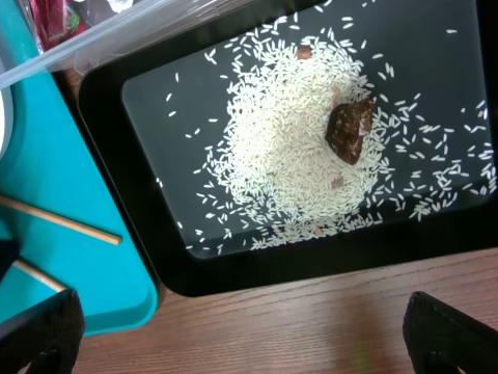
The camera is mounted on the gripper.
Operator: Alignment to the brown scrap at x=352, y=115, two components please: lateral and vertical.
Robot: 7.0 cm to the right; 2.2 cm up
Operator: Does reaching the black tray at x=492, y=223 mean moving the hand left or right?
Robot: Right
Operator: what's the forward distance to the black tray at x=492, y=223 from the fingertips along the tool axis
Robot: 13.2 cm
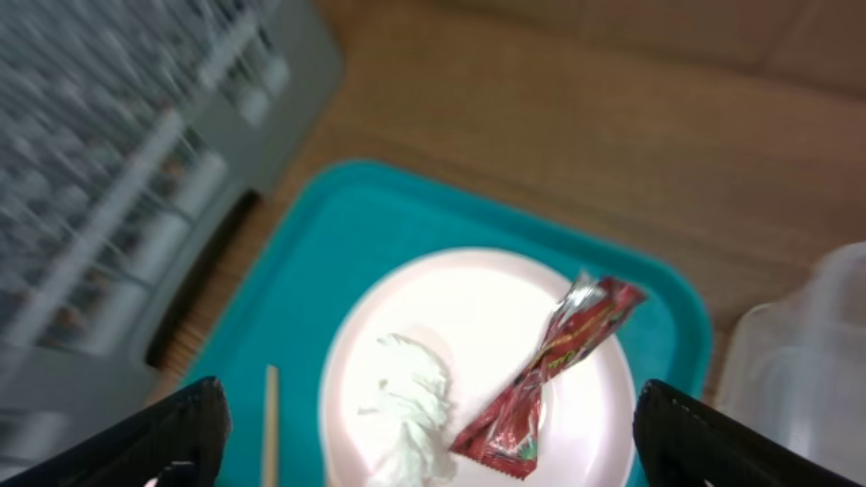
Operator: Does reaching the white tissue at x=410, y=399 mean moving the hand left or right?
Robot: Left
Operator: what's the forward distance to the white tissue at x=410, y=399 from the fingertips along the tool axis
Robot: 13.9 cm
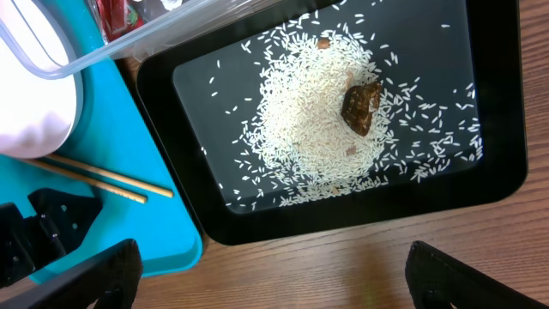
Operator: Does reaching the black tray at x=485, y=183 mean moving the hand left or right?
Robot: Right
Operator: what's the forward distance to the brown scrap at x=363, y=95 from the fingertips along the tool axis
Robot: 14.4 cm
